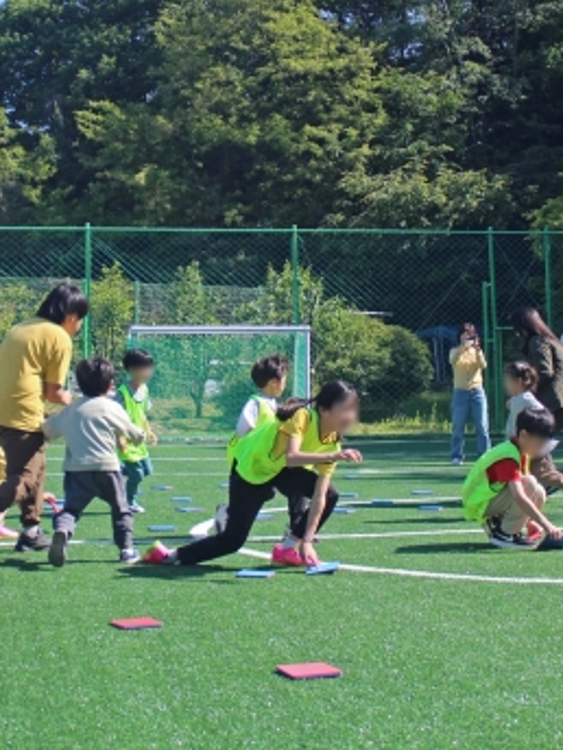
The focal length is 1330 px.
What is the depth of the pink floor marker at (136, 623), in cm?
571.9
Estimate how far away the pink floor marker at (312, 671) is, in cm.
484.4
